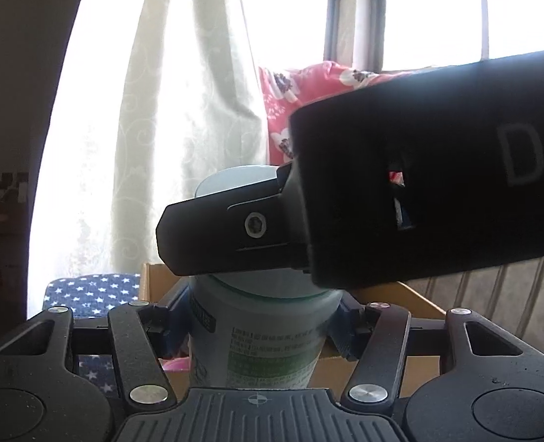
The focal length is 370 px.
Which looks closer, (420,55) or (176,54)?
(176,54)

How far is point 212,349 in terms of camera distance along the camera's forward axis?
0.114 meters

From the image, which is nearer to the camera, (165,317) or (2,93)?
(165,317)

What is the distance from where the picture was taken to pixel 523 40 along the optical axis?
1.094m

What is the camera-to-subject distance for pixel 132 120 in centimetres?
94.2

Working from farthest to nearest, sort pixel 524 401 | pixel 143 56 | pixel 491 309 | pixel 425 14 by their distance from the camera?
pixel 425 14 > pixel 491 309 > pixel 143 56 > pixel 524 401

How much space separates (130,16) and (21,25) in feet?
3.610

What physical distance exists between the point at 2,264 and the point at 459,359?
1477mm

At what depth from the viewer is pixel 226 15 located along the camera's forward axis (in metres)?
1.150

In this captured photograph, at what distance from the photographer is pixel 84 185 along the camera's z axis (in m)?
0.628

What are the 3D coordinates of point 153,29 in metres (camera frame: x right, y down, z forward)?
(-0.323, -0.521, 0.892)

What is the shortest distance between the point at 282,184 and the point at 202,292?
48 mm

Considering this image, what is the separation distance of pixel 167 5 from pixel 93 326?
1.030m

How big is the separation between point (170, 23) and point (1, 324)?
3.835ft

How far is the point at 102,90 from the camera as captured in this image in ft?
1.961

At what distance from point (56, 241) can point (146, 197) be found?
1.526 feet

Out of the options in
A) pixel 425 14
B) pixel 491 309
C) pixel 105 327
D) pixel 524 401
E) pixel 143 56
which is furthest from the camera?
pixel 425 14

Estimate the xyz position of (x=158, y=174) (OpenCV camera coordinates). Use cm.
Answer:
(-33.0, -13.4, 105.5)

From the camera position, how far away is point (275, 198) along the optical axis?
0.254 feet

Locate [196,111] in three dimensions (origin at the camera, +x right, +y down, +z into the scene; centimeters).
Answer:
(-24.4, -35.4, 116.7)

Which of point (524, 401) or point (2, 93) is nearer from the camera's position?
point (524, 401)

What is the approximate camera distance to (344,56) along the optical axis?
1781mm

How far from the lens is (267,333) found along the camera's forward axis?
103 millimetres
